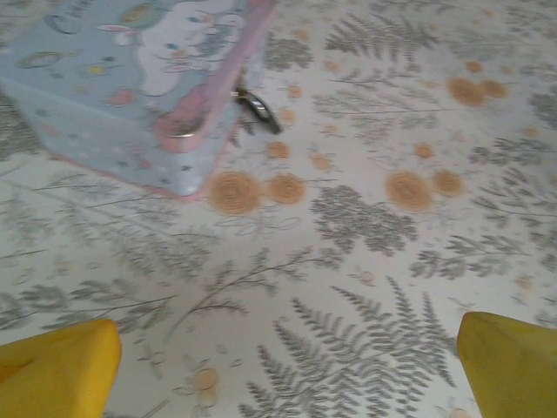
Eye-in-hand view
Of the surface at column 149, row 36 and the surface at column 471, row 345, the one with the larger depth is the surface at column 149, row 36.
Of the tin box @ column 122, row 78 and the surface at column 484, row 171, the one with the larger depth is the surface at column 484, row 171.
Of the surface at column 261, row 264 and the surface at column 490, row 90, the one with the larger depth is the surface at column 490, row 90.
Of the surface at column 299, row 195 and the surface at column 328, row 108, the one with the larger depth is the surface at column 328, row 108.
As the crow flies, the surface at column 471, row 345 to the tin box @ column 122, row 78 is 21.7 centimeters.
